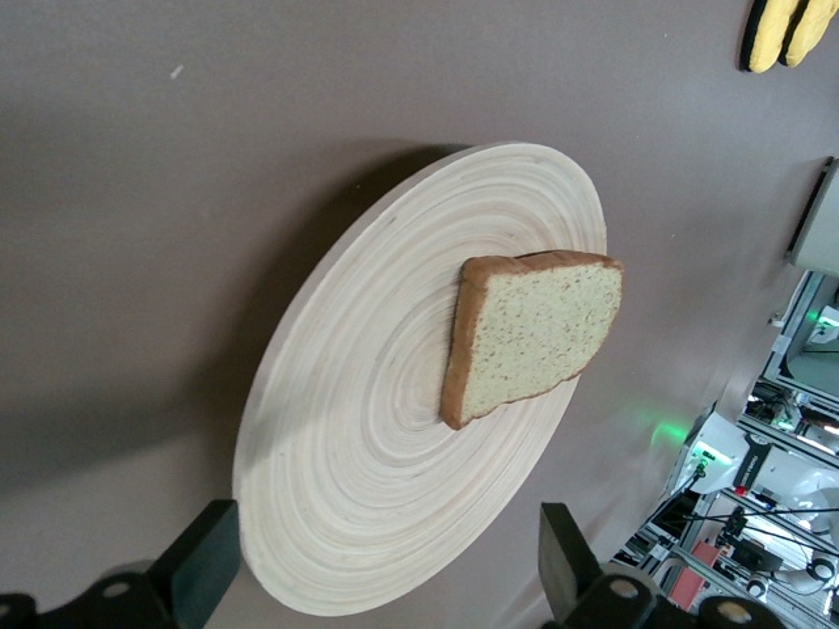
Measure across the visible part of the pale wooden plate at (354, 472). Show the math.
Actual span ~ 26.8 cm
Edge pixels: (284, 604), (550, 148)
Span in pixels = sqrt((550 - 284)**2 + (604 - 148)**2) = 528 px
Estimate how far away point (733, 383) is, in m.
1.394
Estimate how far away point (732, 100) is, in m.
0.544
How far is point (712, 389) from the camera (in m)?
1.188
